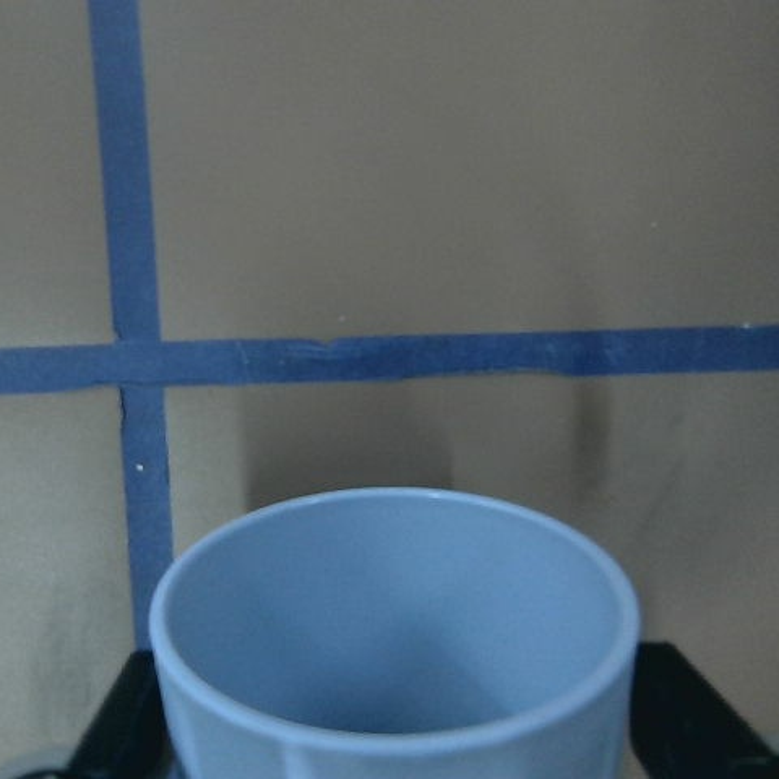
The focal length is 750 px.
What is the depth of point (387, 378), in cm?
16.2
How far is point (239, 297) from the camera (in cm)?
16.0
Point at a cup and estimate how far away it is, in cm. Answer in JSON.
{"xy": [387, 632], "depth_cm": 14.9}
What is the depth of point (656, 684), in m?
0.126
